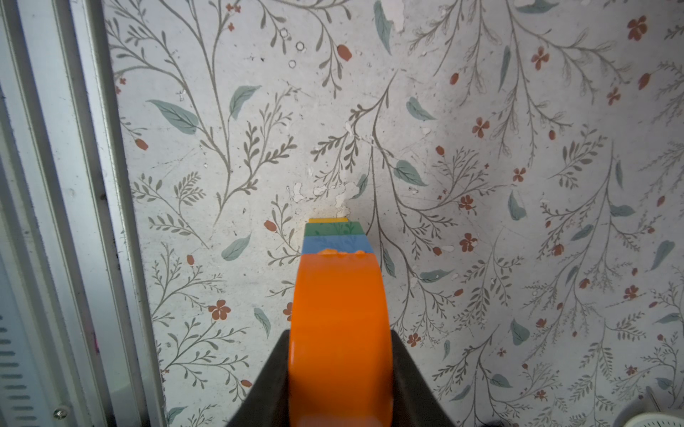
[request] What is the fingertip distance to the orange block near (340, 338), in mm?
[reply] 22 mm.
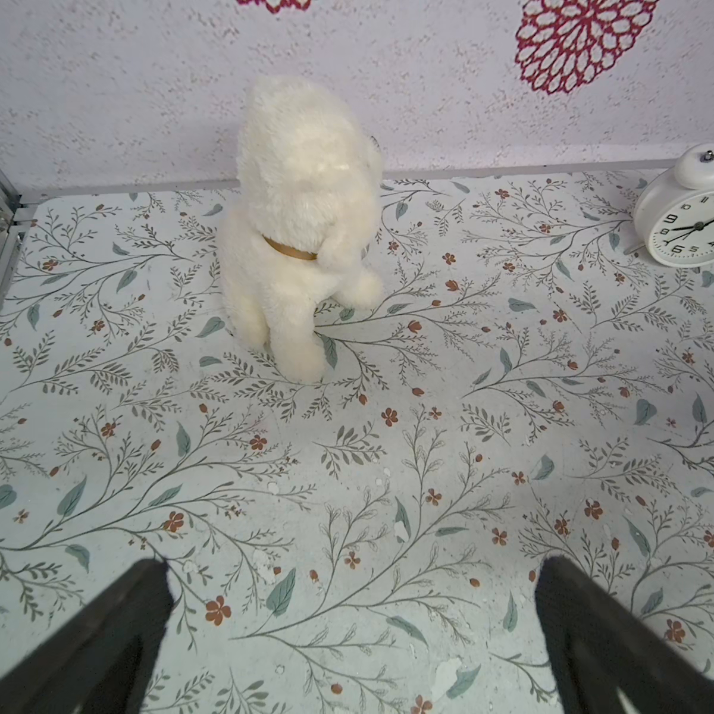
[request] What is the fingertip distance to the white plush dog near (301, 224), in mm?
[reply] 230 mm.
